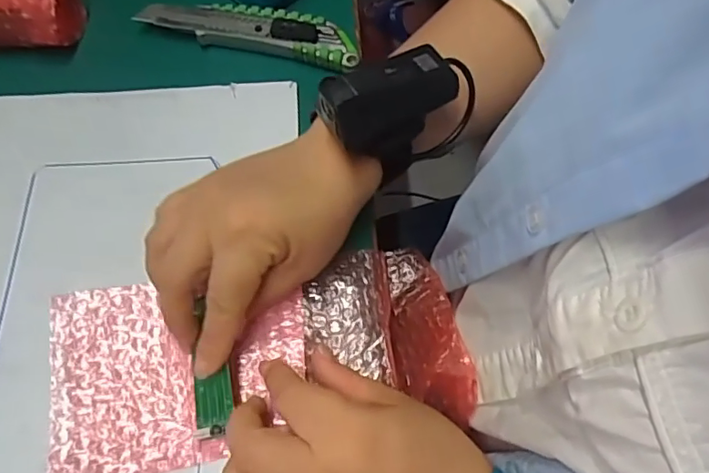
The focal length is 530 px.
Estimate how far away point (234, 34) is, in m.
0.382
